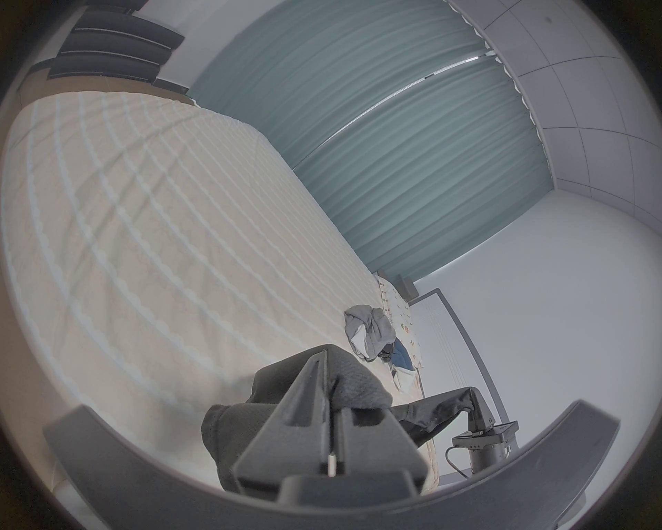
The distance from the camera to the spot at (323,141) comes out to 1.37 m.
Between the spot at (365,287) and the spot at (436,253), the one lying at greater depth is the spot at (436,253).
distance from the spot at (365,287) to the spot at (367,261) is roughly 0.73 m
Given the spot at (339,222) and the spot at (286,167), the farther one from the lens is the spot at (339,222).
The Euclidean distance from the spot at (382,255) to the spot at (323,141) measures 1.23 m.
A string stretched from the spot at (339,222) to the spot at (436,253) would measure 1.07 m.
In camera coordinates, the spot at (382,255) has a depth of 1.81 m.
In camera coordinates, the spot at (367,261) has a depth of 1.86 m.
